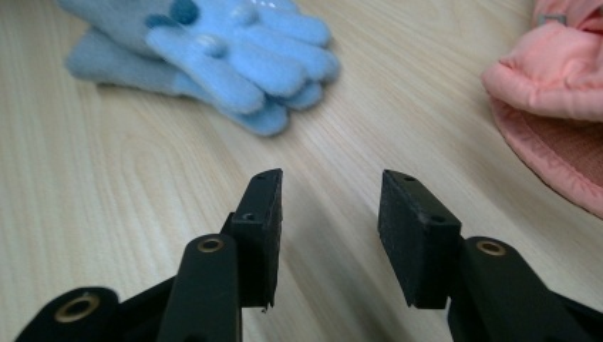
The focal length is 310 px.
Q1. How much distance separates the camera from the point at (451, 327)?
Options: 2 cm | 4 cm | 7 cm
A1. 7 cm

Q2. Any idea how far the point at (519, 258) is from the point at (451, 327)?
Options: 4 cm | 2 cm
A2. 2 cm

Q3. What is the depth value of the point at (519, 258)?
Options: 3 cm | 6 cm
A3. 6 cm

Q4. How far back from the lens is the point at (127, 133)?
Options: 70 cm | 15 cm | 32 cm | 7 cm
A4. 15 cm

